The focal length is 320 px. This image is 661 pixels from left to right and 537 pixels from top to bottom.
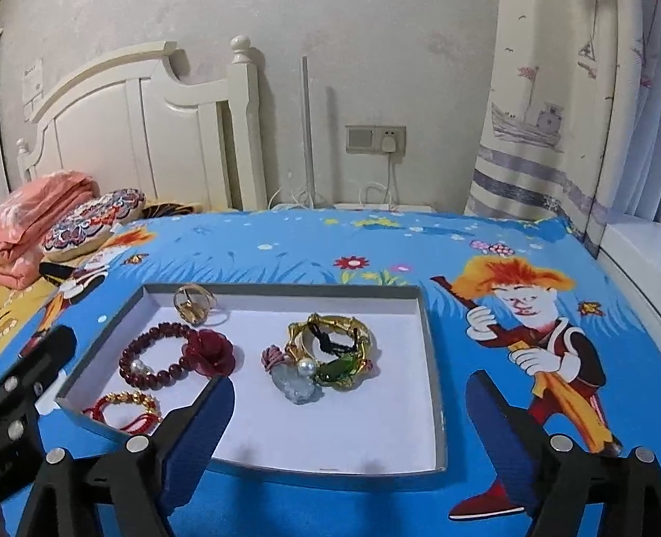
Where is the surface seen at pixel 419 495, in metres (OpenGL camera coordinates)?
(0.050, -0.132, -0.150)

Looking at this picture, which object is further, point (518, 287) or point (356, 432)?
point (518, 287)

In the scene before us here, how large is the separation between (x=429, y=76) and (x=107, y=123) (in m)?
1.16

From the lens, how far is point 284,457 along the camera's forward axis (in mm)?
180

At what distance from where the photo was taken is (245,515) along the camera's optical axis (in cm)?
14.5

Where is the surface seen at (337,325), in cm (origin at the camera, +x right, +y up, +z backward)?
(0.6, -4.7, -26.7)

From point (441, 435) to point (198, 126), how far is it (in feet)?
3.48

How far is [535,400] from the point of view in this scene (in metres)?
0.20

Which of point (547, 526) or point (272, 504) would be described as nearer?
point (547, 526)

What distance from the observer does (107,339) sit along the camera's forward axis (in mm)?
251

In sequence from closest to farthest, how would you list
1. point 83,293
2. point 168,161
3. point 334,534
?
point 334,534 < point 83,293 < point 168,161

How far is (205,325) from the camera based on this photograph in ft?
0.96

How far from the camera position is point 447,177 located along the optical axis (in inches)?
35.52

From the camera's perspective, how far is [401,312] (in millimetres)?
284

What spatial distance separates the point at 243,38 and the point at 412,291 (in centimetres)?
90.4

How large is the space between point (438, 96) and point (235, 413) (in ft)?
2.98

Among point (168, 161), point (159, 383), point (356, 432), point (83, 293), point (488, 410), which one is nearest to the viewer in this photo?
point (488, 410)

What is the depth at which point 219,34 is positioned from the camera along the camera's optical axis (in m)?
0.79

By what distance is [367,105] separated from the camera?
0.85m

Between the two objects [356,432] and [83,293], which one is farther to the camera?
[83,293]

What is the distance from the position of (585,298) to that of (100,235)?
1007mm

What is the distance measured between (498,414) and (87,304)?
0.46m

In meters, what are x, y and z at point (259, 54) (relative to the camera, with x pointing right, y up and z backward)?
(-0.223, 0.653, -0.812)
